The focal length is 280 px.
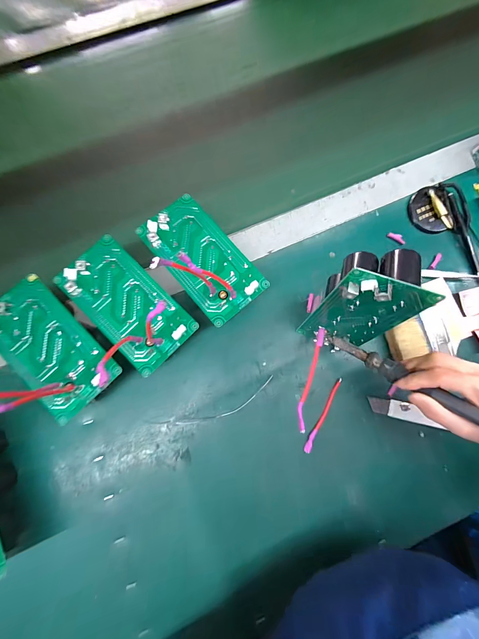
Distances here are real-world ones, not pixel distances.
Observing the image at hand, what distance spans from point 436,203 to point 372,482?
1.253ft

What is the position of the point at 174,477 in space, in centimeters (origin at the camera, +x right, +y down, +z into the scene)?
(-7.6, 18.3, 32.0)

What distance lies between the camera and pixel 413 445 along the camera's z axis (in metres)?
0.343

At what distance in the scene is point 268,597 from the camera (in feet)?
1.002

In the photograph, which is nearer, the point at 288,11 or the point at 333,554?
the point at 333,554

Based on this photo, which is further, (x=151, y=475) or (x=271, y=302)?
(x=271, y=302)

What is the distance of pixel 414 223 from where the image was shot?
0.400 meters

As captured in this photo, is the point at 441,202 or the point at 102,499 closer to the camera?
the point at 102,499

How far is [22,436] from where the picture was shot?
32.1 centimetres

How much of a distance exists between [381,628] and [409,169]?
0.515m

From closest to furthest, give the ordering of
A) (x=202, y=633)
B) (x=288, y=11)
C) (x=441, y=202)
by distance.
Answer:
(x=202, y=633) → (x=441, y=202) → (x=288, y=11)

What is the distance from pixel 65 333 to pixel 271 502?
1.020ft

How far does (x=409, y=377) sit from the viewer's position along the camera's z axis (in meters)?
0.268

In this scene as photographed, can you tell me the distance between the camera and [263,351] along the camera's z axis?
363 millimetres

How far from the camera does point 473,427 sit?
23.9 centimetres

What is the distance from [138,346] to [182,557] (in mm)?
241

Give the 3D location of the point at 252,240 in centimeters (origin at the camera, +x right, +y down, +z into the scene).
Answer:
(1.9, -11.1, 38.6)

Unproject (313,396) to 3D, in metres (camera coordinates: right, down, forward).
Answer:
(0.095, 0.099, 0.355)

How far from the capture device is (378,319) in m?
0.280

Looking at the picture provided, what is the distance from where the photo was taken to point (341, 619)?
18.9cm

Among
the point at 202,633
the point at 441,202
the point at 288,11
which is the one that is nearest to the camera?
the point at 202,633

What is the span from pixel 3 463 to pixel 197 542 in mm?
233

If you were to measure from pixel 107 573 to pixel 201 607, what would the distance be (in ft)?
0.359
